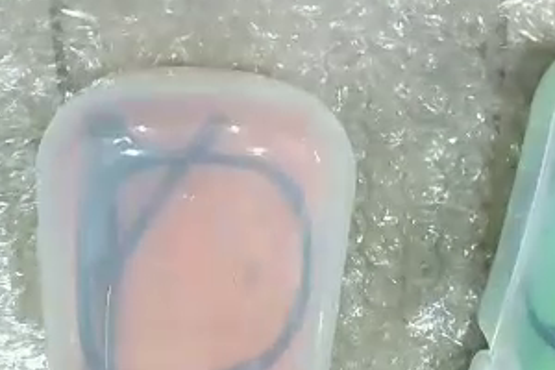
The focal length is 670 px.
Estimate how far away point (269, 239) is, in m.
0.152
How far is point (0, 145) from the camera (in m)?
0.145
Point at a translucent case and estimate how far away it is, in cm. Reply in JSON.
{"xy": [197, 189], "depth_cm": 14.8}
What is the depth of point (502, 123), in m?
0.141
